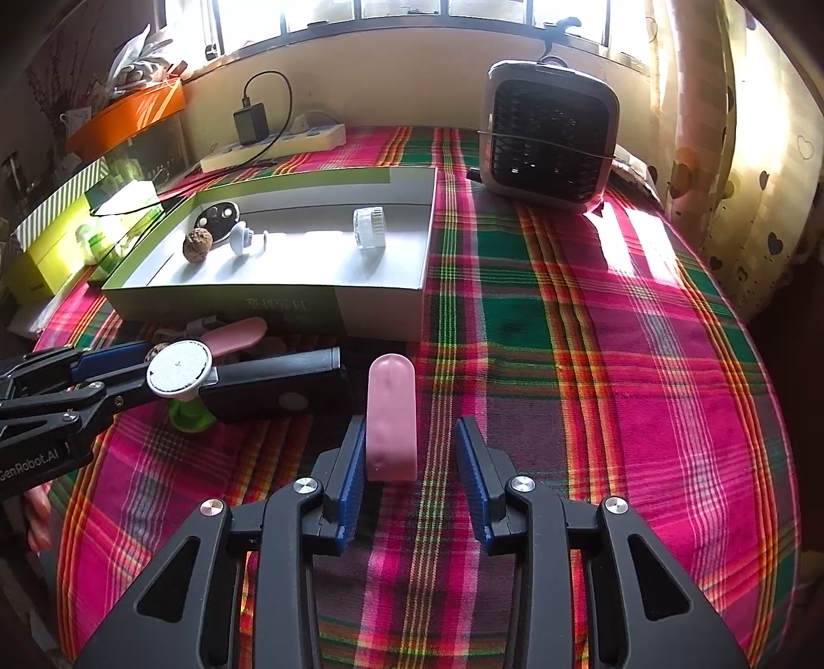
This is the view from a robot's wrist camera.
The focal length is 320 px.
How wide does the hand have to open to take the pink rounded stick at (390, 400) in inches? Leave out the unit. 0.7
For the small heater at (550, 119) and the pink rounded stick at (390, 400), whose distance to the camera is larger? small heater
